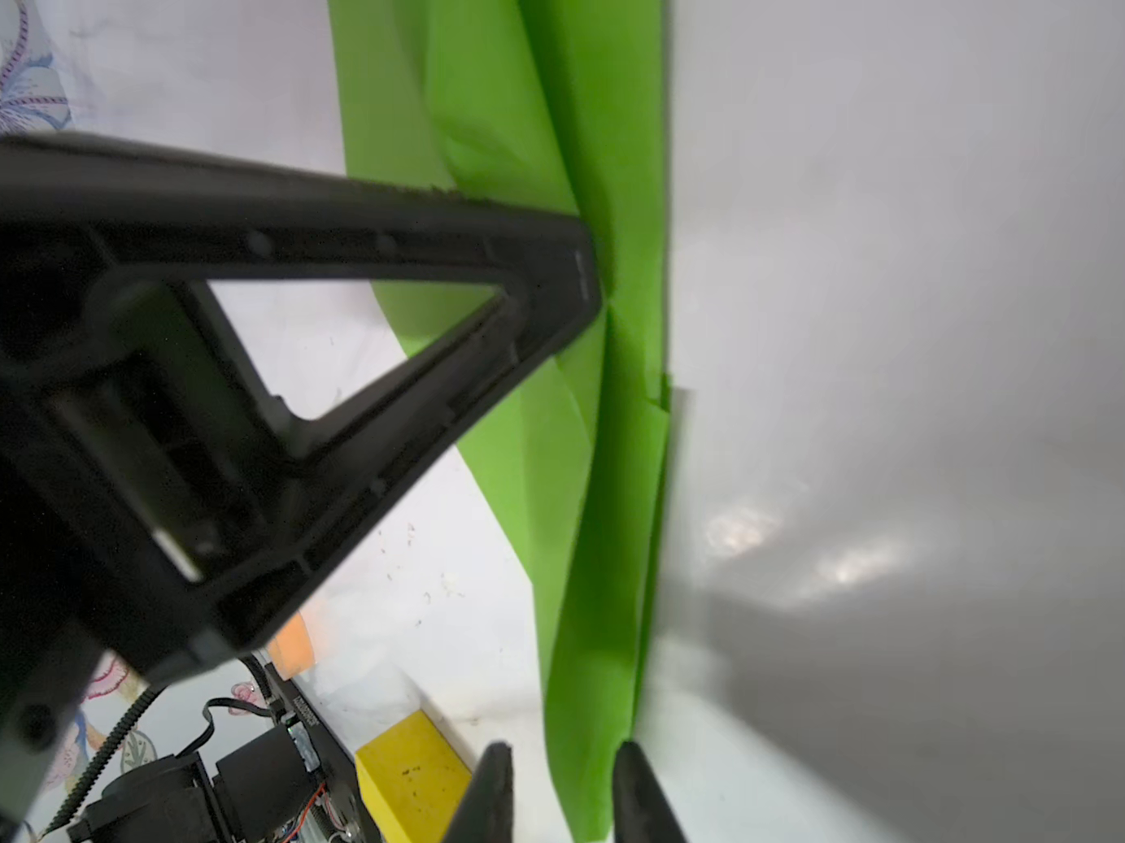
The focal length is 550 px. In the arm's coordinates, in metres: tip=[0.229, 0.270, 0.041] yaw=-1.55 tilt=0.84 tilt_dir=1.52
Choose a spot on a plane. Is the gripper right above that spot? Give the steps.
Plane: pixel (622, 537)
Where the gripper would land: (647, 690)
Offset right in the picture ≈ -0.007 m
Offset up in the picture ≈ 0.031 m
Picture right, in the arm's axes = (cos(yaw), sin(yaw)) = (cos(-1.55), sin(-1.55)) = (0.021, -1.000)
Picture up, in the arm's axes = (-sin(yaw), cos(yaw)) = (1.000, 0.021)
Move = offset right · picture right + offset up · picture up = -0.007 · (0.021, -1.000) + 0.031 · (1.000, 0.021) = (0.031, 0.008) m
Target = tip + move = (0.229, 0.270) + (0.031, 0.008) = (0.260, 0.278) m
Length of the move = √(0.031² + 0.008²) = 0.032 m
Lined up (within 0.02 m)? 0.032 ≥ 0.02, so no
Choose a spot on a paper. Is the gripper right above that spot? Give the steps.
Paper: pixel (634, 261)
Where the gripper would land: (647, 690)
Offset right in the picture ≈ -0.008 m
Offset up in the picture ≈ 0.076 m
Picture right, in the arm's axes = (cos(yaw), sin(yaw)) = (cos(-1.55), sin(-1.55)) = (0.021, -1.000)
Picture up, in the arm's axes = (-sin(yaw), cos(yaw)) = (1.000, 0.021)
Move = offset right · picture right + offset up · picture up = -0.008 · (0.021, -1.000) + 0.076 · (1.000, 0.021) = (0.076, 0.010) m
Target = tip + move = (0.229, 0.270) + (0.076, 0.010) = (0.305, 0.280) m
Length of the move = √(0.076² + 0.010²) = 0.077 m
Lined up (within 0.02 m)? 0.077 ≥ 0.02, so no
